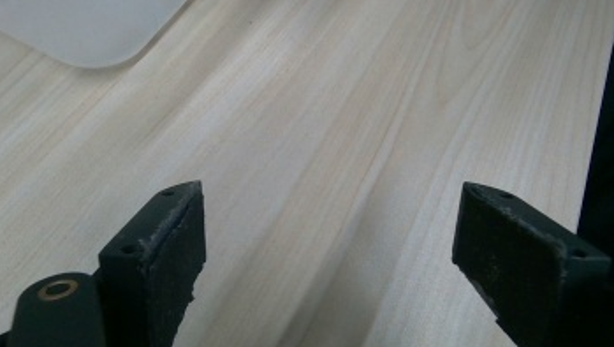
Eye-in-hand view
- Between the surface at column 379, row 22 and the surface at column 463, row 328, which is at greater depth?
A) the surface at column 379, row 22
B) the surface at column 463, row 328
- A) the surface at column 379, row 22
- Between the surface at column 252, row 152 and the surface at column 296, row 333, which is at greater depth?
A) the surface at column 252, row 152
B) the surface at column 296, row 333
- A) the surface at column 252, row 152
- Depth to the surface at column 463, row 296, please.
A) 16.3 inches
B) 5.3 inches
C) 28.3 inches
D) 9.3 inches
- B) 5.3 inches
- The surface at column 347, row 282 is less than 2 inches from camera, true?
A) Yes
B) No
- B) No
- How far back from the lens is the surface at column 224, row 243?
A) 10.0 inches
B) 5.2 inches
C) 2.7 inches
- B) 5.2 inches
- Quick check: how far is the surface at column 379, row 22 from the surface at column 463, row 328?
A) 2.5 inches
B) 3.7 inches
C) 1.7 inches
D) 5.5 inches
- D) 5.5 inches
- Measure how far the surface at column 463, row 296 and the surface at column 252, row 152 are from each other.
A) 2.5 inches
B) 3.7 inches
- B) 3.7 inches
- Report the point-to-point distance between the surface at column 347, row 282 and the surface at column 296, row 333.
A) 1.0 inches
B) 1.6 inches
- A) 1.0 inches
